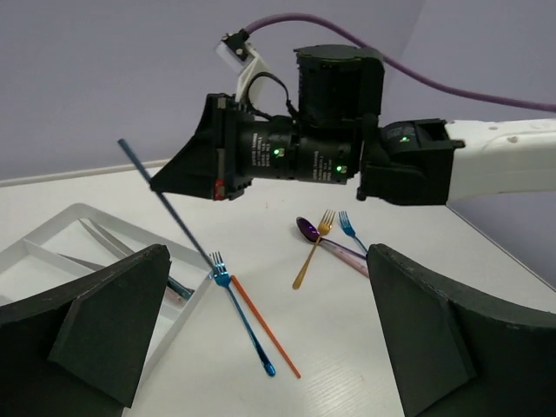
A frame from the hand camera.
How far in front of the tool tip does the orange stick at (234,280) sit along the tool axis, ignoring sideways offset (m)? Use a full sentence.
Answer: Counting only the direction the gripper points, the orange stick at (234,280) is ahead of the jaw tips by 0.180 m.
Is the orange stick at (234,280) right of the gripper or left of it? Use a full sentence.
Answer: From the hand's current position, the orange stick at (234,280) is to the left.
